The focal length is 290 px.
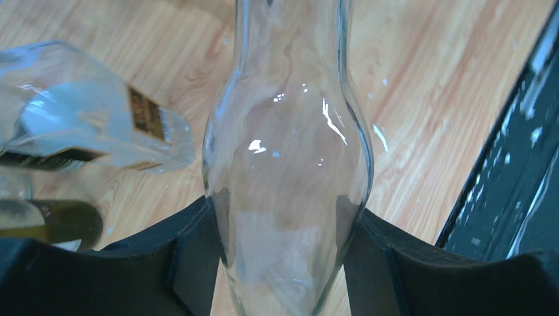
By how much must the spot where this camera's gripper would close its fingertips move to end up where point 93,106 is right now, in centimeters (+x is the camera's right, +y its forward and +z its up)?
(-13.1, 4.6, 5.6)

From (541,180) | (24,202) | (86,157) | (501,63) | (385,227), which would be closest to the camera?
(385,227)

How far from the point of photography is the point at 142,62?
39.4 centimetres

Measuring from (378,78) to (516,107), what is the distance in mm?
167

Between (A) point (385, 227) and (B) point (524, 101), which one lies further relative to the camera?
(B) point (524, 101)

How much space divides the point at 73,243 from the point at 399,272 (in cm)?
37.0

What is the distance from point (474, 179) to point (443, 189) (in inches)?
1.49

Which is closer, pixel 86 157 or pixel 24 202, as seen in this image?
pixel 86 157

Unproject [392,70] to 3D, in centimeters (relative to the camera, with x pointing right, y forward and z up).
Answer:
(13.7, 35.9, 11.4)

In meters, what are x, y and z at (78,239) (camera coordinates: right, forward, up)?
(-0.237, 0.322, -0.091)

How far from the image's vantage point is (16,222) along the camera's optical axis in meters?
0.257

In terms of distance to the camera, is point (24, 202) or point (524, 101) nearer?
point (24, 202)

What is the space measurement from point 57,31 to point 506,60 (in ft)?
2.022

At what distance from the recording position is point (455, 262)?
0.215 feet

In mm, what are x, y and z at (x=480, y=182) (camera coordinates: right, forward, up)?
(229, 330, -25)

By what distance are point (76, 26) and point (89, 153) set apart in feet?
1.000

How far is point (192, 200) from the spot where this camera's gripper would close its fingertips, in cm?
24.2

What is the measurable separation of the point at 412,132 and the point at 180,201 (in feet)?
0.989

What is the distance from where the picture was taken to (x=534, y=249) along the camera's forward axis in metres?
0.311

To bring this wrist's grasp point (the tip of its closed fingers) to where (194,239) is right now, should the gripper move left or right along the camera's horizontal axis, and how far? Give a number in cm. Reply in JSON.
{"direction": "left", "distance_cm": 2.8}

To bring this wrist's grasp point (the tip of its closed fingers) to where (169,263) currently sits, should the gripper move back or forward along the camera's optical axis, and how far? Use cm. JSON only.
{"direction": "back", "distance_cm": 7.9}

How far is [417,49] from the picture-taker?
1.179 ft

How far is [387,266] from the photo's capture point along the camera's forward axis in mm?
71

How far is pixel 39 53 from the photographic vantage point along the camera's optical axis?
0.581 ft

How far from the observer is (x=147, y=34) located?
39.9cm

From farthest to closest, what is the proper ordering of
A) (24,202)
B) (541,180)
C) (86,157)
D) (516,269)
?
(541,180), (24,202), (86,157), (516,269)

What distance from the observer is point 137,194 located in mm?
367
